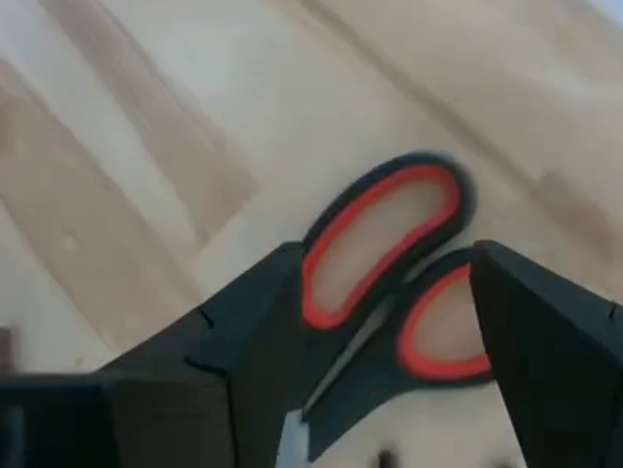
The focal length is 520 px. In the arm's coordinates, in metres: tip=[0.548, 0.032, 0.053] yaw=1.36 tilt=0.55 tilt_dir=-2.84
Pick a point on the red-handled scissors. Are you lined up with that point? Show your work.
Red-handled scissors: at (391, 271)
Spot straight below the gripper: (436, 260)
Error right in the image ~ -0.015 m
Error up in the image ~ -0.003 m
Image right, in the arm's axes = (cos(yaw), sin(yaw)) = (cos(1.36), sin(1.36)) = (0.209, 0.978)
Image up, in the arm's axes = (-sin(yaw), cos(yaw)) = (-0.978, 0.209)
Move = error right * image right + error up * image up = -0.015 * (0.209, 0.978) + (-0.003) * (-0.978, 0.209) = (0.000, -0.015) m
Goal = tip + move = (0.548, 0.032) + (0.000, -0.015) = (0.548, 0.017) m
Distance to move = sqrt(0.000**2 + (-0.015)**2) = 0.015 m
Lined up (within 0.02 m)? 0.015 < 0.02, so yes
